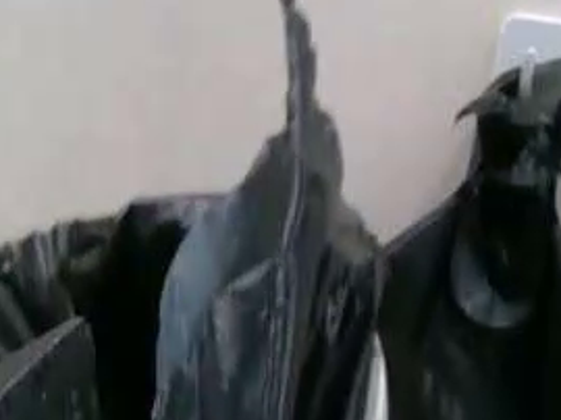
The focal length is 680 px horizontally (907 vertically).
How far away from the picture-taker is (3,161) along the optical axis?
0.60 m

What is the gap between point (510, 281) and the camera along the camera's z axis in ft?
1.31

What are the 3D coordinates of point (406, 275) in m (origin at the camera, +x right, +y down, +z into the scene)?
(0.077, 0.031, 0.413)

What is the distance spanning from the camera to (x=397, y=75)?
0.46m

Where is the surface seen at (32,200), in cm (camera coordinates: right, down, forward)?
(-21.0, -0.5, 58.6)

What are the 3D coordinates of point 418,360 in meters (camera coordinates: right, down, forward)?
(0.086, 0.071, 0.415)

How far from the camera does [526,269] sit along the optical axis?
0.39m

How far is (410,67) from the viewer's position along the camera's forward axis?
0.46 meters

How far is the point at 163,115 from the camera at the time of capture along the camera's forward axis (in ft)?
1.77

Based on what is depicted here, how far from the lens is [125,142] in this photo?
552 millimetres

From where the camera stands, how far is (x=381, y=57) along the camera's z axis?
47.0 centimetres

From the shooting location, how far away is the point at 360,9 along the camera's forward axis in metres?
0.48
